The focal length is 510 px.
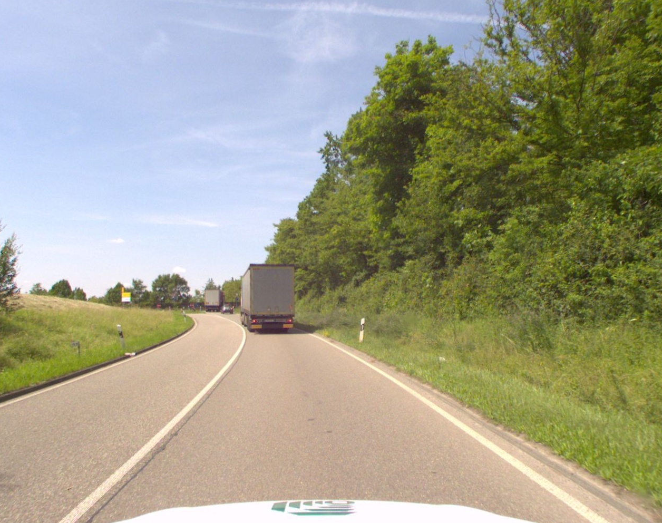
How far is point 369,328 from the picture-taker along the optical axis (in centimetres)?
2401

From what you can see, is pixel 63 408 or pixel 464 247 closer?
pixel 63 408

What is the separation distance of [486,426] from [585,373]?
3.43 m

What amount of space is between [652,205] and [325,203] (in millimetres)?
37291

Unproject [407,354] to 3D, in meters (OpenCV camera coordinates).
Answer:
(2.02, 2.48, 13.69)

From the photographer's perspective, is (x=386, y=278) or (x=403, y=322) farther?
(x=386, y=278)

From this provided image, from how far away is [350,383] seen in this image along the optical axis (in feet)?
32.3

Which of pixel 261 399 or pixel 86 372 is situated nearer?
pixel 261 399

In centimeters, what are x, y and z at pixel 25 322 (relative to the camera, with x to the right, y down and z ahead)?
(-1116, 221, 1793)

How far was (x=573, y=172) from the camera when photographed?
11932 millimetres

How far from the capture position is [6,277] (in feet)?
65.4

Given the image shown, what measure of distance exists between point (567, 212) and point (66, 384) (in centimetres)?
1282

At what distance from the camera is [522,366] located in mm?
10306

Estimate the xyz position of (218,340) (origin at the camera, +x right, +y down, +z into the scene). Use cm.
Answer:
(-530, 369, 2333)

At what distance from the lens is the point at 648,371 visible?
21.5 ft

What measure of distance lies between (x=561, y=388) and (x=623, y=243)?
3.31 meters

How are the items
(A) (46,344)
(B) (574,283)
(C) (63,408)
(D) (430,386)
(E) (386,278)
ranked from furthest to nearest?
1. (E) (386,278)
2. (A) (46,344)
3. (B) (574,283)
4. (D) (430,386)
5. (C) (63,408)

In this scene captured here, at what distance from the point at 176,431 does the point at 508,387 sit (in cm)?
513

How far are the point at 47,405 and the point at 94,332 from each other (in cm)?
1519

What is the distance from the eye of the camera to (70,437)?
5.96m

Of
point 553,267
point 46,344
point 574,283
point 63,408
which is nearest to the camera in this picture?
point 63,408

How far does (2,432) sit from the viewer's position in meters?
6.34

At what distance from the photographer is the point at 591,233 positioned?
11163 mm
